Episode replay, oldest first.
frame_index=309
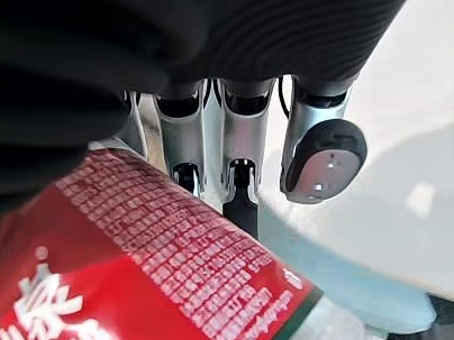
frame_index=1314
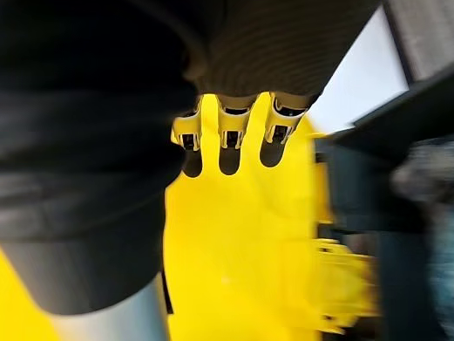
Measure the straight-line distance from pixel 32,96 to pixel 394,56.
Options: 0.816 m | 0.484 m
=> 0.816 m
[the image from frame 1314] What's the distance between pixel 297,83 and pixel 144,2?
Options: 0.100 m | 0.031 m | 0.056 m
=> 0.056 m
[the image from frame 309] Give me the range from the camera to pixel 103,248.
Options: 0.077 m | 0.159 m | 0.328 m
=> 0.077 m
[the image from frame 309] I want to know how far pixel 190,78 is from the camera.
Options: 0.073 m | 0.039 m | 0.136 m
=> 0.073 m
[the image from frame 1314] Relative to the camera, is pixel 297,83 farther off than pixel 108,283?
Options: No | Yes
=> Yes
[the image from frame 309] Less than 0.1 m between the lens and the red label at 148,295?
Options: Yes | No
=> Yes
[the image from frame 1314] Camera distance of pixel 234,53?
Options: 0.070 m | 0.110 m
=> 0.070 m
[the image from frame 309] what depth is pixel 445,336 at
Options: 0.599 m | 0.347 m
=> 0.599 m
